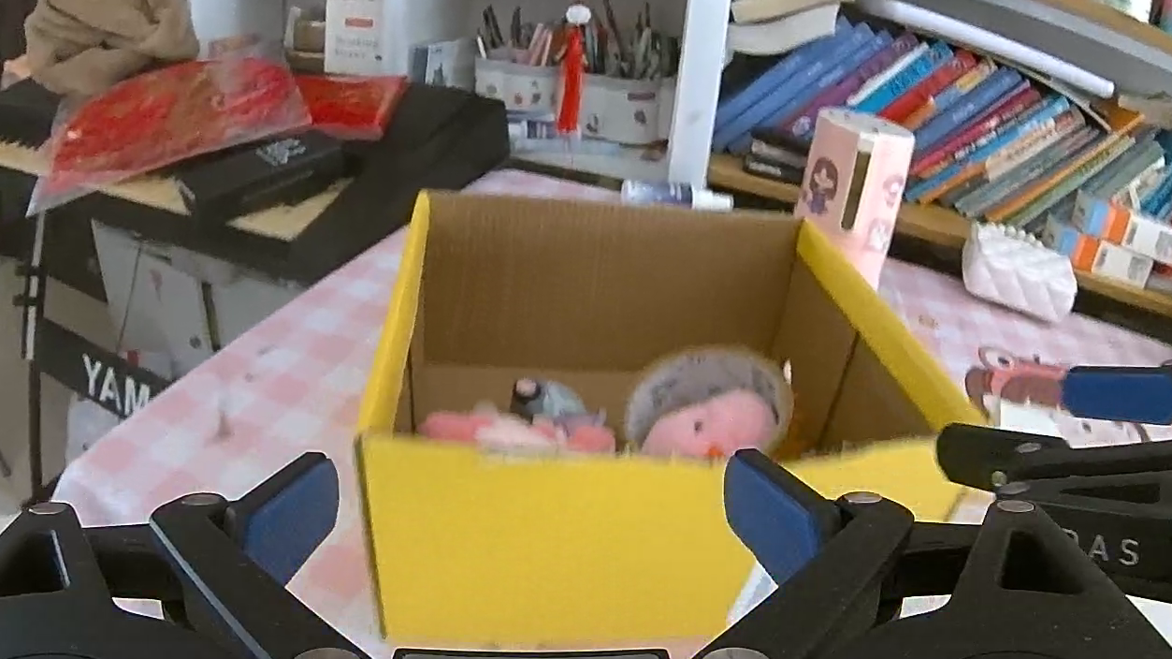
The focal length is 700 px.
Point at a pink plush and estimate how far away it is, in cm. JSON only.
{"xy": [736, 421], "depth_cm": 33.1}
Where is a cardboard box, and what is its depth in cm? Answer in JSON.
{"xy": [486, 552], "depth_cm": 23.5}
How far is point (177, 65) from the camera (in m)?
0.890
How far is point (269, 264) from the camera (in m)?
0.595
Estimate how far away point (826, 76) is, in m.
0.708
